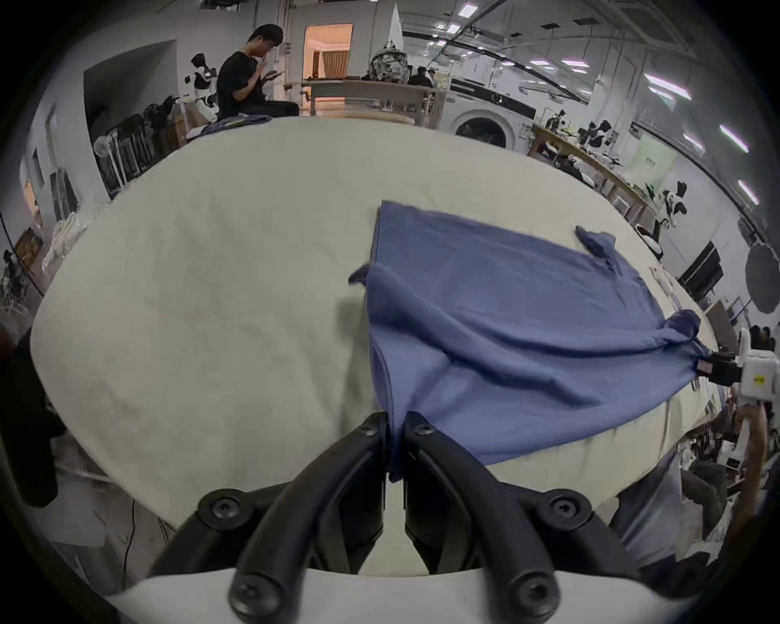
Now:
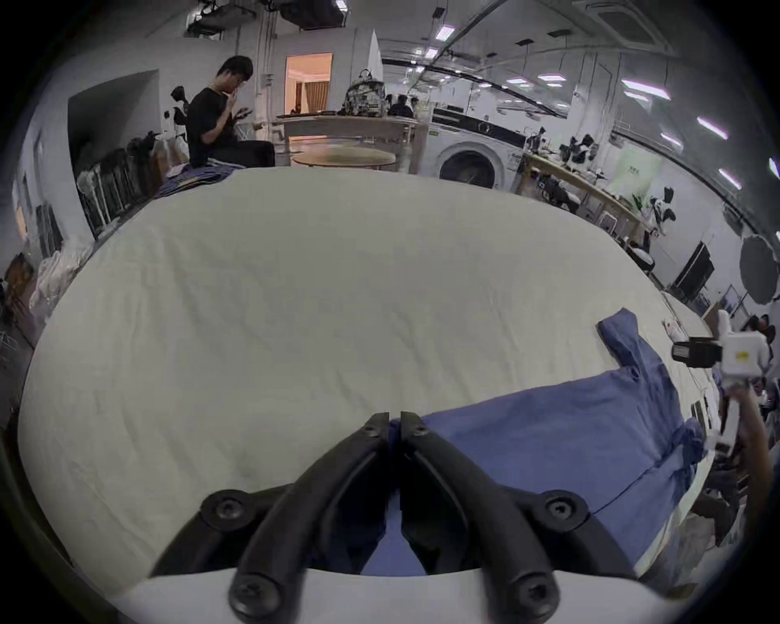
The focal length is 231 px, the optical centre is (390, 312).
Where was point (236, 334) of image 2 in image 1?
[307, 185]
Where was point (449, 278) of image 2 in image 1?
[456, 178]
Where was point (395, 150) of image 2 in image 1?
[414, 117]
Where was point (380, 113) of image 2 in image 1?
[402, 80]
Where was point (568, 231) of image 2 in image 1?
[564, 185]
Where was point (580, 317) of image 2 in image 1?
[561, 223]
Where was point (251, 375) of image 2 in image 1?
[320, 199]
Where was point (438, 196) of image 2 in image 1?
[451, 143]
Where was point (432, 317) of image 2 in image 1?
[443, 191]
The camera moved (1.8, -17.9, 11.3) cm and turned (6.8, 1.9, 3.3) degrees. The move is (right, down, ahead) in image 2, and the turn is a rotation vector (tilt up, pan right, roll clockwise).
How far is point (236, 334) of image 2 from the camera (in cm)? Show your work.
Same point in image 1: (307, 185)
Lens distortion: too large to triangulate
Estimated depth ≈ 21.8 cm
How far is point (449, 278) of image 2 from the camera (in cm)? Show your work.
Same point in image 1: (456, 178)
Lens distortion: too large to triangulate
Estimated depth ≈ 33.2 cm
